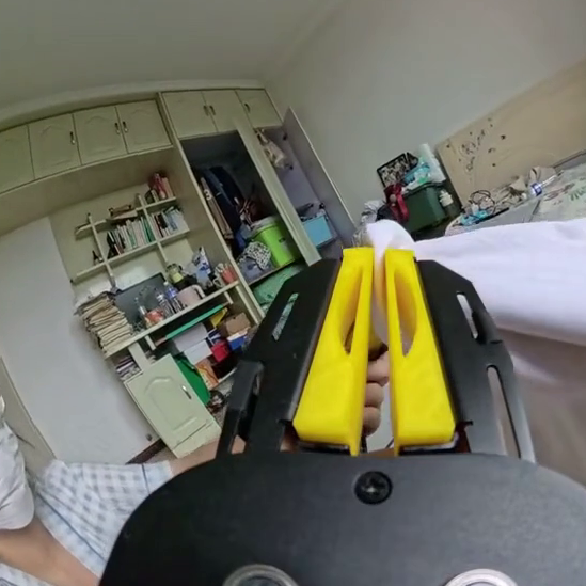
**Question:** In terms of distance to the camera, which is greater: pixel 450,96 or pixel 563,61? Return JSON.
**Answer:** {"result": "pixel 450,96"}

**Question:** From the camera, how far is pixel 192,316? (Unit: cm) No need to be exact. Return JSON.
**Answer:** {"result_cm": 271}

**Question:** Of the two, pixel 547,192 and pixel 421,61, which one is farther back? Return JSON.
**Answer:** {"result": "pixel 421,61"}

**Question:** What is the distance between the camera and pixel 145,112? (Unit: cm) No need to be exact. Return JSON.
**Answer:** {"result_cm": 253}

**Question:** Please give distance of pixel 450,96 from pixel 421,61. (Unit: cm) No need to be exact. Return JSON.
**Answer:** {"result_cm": 43}

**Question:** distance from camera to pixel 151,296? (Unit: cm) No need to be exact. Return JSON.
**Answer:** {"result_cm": 255}

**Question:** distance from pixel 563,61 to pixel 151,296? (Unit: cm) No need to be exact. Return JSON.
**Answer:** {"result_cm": 379}

